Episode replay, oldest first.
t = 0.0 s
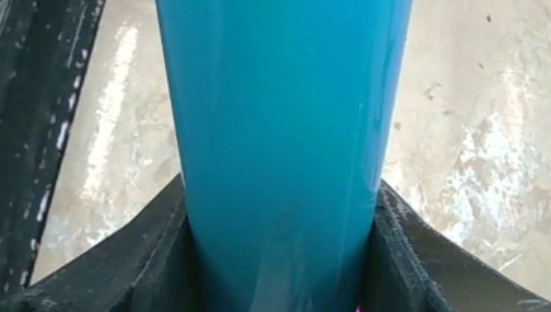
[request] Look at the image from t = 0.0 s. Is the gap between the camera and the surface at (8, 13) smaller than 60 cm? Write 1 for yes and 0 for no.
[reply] 1
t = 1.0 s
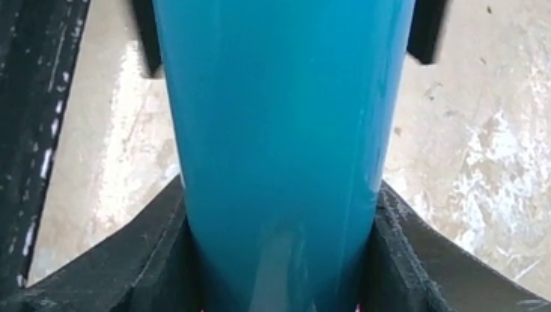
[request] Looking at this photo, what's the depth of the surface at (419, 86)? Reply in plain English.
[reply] Its depth is about 40.7 cm.
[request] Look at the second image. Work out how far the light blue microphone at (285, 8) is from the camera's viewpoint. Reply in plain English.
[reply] Roughly 7.0 cm from the viewpoint.
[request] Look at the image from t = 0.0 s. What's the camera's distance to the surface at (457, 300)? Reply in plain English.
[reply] It's roughly 7.9 cm from the lens.
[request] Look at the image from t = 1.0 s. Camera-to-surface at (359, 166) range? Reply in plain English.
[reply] It's roughly 9.3 cm from the lens.
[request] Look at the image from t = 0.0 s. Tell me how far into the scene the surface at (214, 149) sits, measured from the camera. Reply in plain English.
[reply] Estimated at 8.9 cm.
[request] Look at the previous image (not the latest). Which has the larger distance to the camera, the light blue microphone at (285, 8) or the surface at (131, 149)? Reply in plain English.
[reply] The surface at (131, 149) is deeper.
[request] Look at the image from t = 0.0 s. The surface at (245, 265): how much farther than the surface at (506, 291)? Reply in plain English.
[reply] 2.2 cm more distance.
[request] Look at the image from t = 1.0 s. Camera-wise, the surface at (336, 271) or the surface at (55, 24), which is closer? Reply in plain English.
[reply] the surface at (336, 271)
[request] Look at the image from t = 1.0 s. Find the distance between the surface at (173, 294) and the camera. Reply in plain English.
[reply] Roughly 9.8 cm.
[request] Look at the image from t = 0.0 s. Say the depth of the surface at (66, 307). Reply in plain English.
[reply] Looks like 7.7 cm.
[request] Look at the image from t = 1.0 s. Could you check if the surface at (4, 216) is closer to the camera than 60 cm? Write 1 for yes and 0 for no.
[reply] 1
